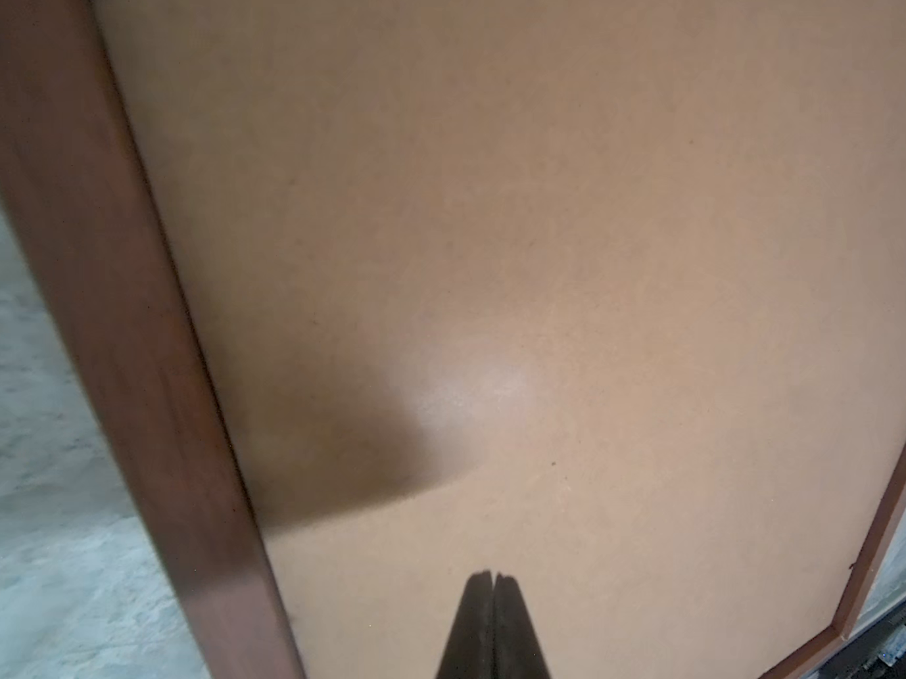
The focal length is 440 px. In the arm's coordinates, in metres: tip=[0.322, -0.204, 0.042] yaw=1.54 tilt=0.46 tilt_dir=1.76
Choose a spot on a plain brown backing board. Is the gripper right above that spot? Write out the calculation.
Plain brown backing board: at (29, 121)
Going straight down, the gripper lands at: (438, 511)
Error right in the image ≈ -0.057 m
Error up in the image ≈ 0.085 m
Image right, in the arm's axes = (cos(yaw), sin(yaw)) = (cos(1.54), sin(1.54)) = (0.031, 1.000)
Image up, in the arm's axes = (-sin(yaw), cos(yaw)) = (-1.000, 0.031)
Move = error right × image right + error up × image up = -0.057 × (0.031, 1.000) + 0.085 × (-1.000, 0.031) = (-0.087, -0.054) m
Goal = tip + move = (0.322, -0.204) + (-0.087, -0.054) = (0.235, -0.258) m
Distance to move = √((-0.087)² + (-0.054)²) = 0.102 m
Lined up (within 0.02 m)? 0.102 ≥ 0.02, so no
